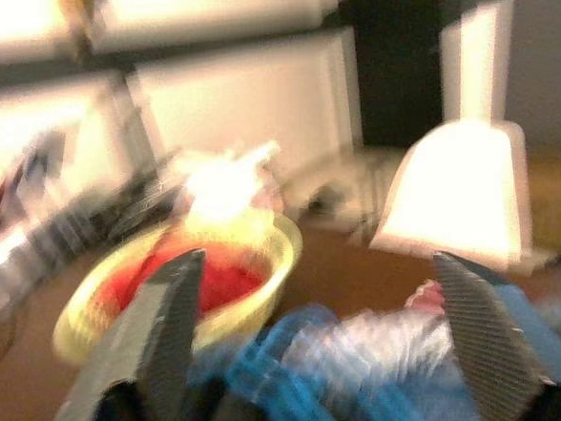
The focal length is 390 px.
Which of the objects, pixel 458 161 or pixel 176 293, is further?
pixel 458 161

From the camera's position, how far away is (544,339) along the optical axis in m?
0.07

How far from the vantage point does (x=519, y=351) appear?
0.07 metres

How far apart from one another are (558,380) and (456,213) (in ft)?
3.45

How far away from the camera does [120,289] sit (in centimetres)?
43.9

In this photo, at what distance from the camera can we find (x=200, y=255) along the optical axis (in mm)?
108

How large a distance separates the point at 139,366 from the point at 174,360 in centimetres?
1.3

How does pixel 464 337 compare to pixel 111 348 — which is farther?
pixel 464 337

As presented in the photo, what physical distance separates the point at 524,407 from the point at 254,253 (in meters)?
0.45

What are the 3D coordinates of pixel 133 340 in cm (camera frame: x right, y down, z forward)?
(-2.8, 2.5, 7.3)

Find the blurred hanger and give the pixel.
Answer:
[298,378]

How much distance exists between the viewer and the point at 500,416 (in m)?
0.08

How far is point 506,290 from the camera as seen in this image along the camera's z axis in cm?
8.3

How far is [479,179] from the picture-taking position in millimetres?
989

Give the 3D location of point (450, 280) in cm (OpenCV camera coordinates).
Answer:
(4.6, 1.9, 10.3)

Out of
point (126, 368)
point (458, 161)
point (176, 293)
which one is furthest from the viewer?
point (458, 161)

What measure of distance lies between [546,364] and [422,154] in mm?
1078

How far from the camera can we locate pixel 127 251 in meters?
0.50
